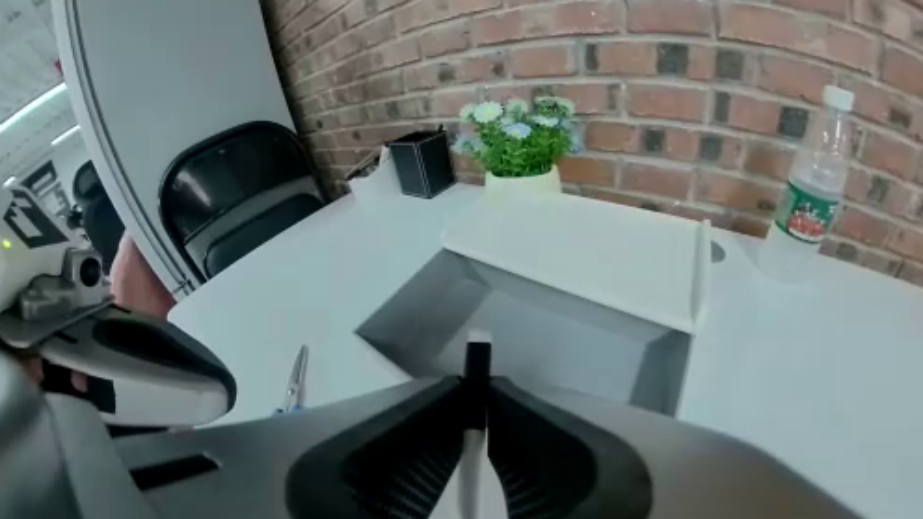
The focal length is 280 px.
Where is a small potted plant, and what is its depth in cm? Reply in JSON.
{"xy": [518, 138], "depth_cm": 35.3}
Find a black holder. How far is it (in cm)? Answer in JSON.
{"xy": [423, 155], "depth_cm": 51.0}
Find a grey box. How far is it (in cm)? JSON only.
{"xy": [555, 337], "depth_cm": 24.6}
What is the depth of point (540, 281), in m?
0.23
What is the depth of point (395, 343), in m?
0.26
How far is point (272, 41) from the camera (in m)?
0.69
